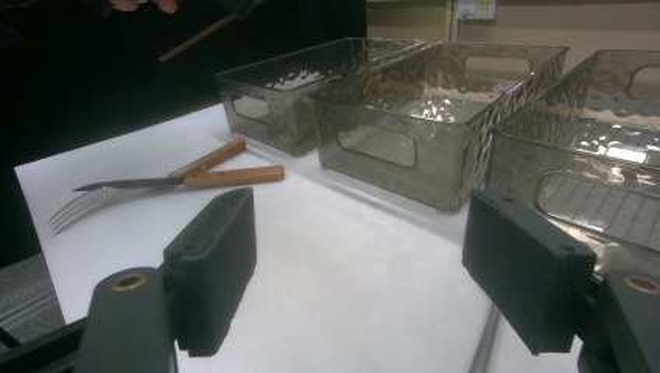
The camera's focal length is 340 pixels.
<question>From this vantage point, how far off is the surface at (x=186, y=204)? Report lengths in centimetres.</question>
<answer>Close to 31.9 centimetres.</answer>
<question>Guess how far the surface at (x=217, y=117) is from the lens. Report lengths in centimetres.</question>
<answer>I'd estimate 52.5 centimetres.</answer>
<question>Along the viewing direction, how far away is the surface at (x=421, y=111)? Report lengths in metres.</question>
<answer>About 0.456 metres from the camera.</answer>
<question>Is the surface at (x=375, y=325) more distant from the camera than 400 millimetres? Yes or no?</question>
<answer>no</answer>
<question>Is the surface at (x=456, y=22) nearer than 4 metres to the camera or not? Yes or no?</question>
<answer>yes</answer>
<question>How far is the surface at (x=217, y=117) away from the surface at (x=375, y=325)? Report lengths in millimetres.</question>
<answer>It's about 432 millimetres.</answer>
